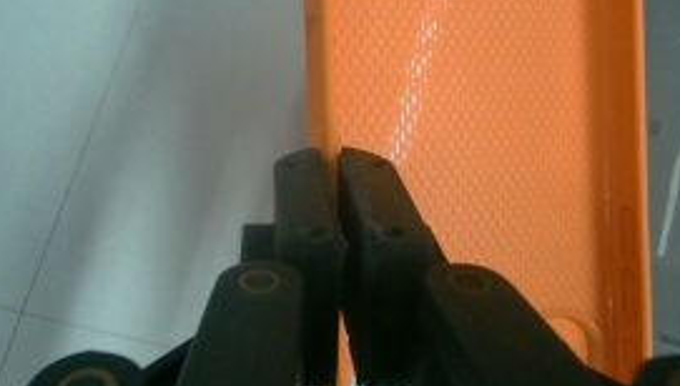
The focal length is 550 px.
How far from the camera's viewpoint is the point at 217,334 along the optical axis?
5.7 cm

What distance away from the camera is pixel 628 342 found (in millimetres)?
119

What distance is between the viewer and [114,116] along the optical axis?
0.517 ft

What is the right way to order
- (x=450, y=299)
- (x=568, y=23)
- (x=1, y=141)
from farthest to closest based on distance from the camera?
(x=1, y=141) → (x=568, y=23) → (x=450, y=299)

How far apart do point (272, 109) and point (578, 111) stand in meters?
0.098

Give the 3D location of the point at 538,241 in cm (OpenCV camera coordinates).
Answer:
(3.9, 1.0, 11.4)

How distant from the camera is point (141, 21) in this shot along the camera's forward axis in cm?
15.9

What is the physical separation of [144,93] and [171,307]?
6.8 cm

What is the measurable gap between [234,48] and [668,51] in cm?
22.2

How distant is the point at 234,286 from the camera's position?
0.064m

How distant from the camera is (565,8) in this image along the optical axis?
11.2 cm

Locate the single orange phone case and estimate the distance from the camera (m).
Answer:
[490,58], 0.107 m

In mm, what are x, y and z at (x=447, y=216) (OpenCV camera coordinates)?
(20, 4, 106)

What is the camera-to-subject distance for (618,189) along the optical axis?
11.5cm

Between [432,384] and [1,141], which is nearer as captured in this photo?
[432,384]

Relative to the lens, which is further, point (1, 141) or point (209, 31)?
point (209, 31)

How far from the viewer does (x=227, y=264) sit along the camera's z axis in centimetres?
17.8

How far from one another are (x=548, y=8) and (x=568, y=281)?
2.18 inches
